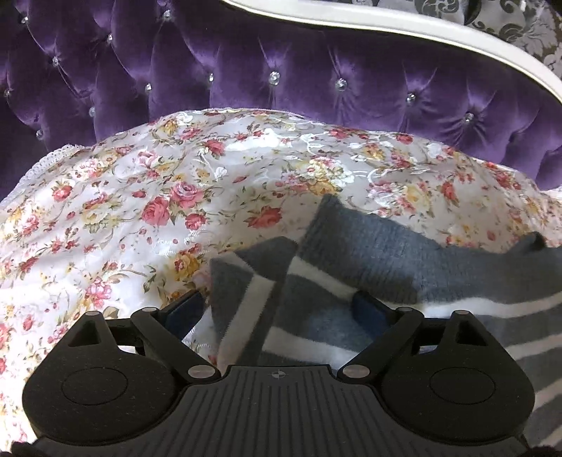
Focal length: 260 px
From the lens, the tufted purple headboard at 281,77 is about 299 mm away.
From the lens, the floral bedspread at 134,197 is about 200 mm away.
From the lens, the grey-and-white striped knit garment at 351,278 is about 134 mm away.
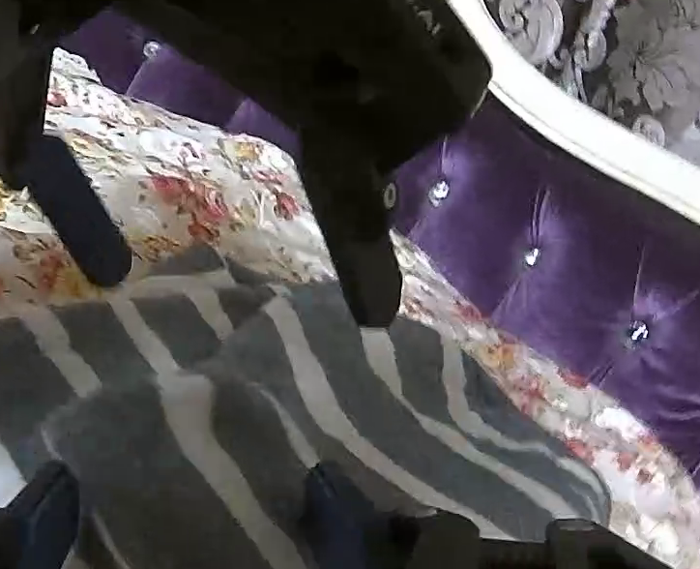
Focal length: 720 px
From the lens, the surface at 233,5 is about 106 mm away.
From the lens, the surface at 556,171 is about 520 mm away.
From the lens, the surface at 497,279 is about 525 mm away.
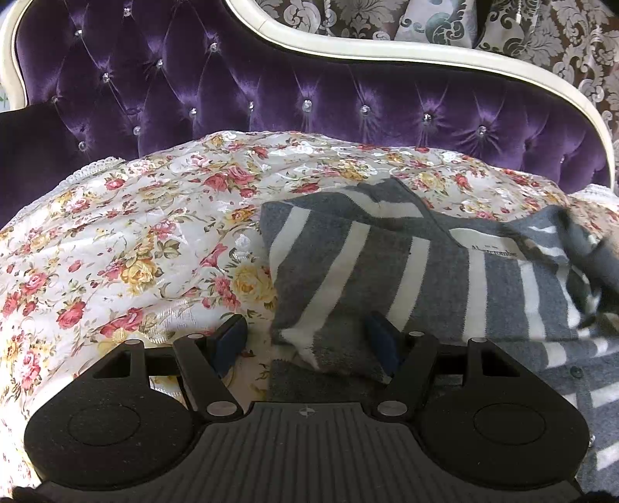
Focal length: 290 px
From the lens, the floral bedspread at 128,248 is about 185 mm away.
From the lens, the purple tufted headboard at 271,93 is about 388 mm away.
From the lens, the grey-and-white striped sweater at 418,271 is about 162 mm away.
